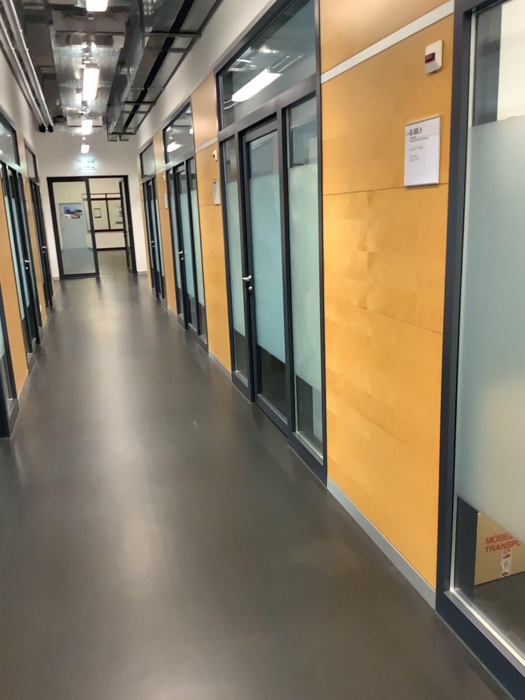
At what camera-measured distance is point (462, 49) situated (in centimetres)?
177

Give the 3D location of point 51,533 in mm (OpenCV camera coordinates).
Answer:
(-1021, 931, 2830)

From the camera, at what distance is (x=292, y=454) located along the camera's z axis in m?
3.62

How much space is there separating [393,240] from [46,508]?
2.23 meters

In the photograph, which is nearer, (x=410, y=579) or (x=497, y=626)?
(x=497, y=626)

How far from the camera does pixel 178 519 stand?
292cm

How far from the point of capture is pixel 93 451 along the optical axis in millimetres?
3779

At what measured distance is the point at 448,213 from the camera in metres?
1.88

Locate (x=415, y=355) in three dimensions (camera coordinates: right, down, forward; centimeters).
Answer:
(58, 5, 217)

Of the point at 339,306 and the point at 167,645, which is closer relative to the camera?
the point at 167,645

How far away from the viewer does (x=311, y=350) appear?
133 inches

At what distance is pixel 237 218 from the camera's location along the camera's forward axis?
4.82 m

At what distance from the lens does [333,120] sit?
2541 millimetres

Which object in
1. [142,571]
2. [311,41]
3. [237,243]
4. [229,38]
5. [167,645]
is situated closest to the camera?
[167,645]

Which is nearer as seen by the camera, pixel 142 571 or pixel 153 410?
pixel 142 571

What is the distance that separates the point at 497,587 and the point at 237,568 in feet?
3.50

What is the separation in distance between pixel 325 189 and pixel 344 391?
969 millimetres

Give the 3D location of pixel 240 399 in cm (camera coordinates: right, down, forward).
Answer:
(-17, 46, 473)

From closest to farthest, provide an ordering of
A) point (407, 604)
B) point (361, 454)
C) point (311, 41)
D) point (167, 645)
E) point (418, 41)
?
1. point (418, 41)
2. point (167, 645)
3. point (407, 604)
4. point (361, 454)
5. point (311, 41)

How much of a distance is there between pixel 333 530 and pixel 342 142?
70.6 inches

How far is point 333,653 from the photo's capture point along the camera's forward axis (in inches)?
79.3

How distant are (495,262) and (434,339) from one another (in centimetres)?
36

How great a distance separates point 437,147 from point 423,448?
3.50 feet
